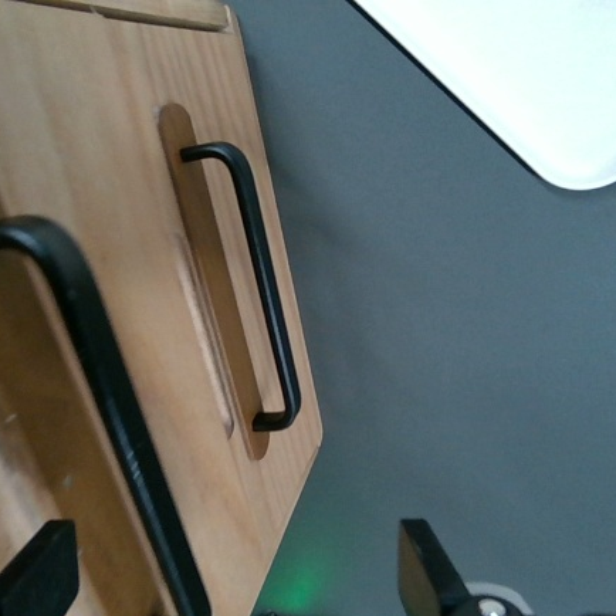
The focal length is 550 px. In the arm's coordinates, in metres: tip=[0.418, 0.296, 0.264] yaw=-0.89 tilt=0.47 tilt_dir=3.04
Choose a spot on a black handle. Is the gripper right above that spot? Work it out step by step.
Black handle: at (30, 234)
Going straight down, the gripper lands at: (387, 248)
Offset right in the image ≈ -0.058 m
Offset up in the image ≈ 0.079 m
Image right, in the arm's axes = (cos(yaw), sin(yaw)) = (cos(-0.89), sin(-0.89)) = (0.629, -0.777)
Image up, in the arm's axes = (-sin(yaw), cos(yaw)) = (0.777, 0.629)
Move = offset right × image right + offset up × image up = -0.058 × (0.629, -0.777) + 0.079 × (0.777, 0.629) = (0.025, 0.095) m
Goal = tip + move = (0.418, 0.296) + (0.025, 0.095) = (0.443, 0.391) m
Distance to move = √(0.025² + 0.095²) = 0.098 m
Lined up (within 0.02 m)? 0.098 ≥ 0.02, so no
